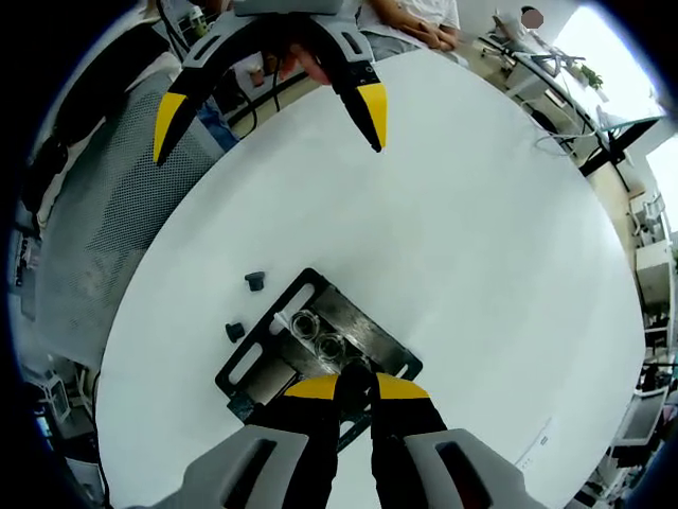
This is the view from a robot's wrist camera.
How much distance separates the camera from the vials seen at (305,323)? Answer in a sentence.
The vials seen at (305,323) have a depth from the camera of 14.5 cm.
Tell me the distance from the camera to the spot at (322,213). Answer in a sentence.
Measured from the camera, the spot at (322,213) is 21.0 cm away.
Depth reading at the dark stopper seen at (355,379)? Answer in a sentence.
The distance from the camera to the dark stopper seen at (355,379) is 11.9 cm.
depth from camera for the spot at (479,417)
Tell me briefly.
The spot at (479,417) is at a depth of 17.5 cm.
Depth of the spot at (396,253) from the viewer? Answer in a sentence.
The distance from the camera to the spot at (396,253) is 20.5 cm.
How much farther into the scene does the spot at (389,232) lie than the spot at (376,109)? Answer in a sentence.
The additional distance from the camera to the spot at (389,232), beyond the spot at (376,109), is 9.0 cm.
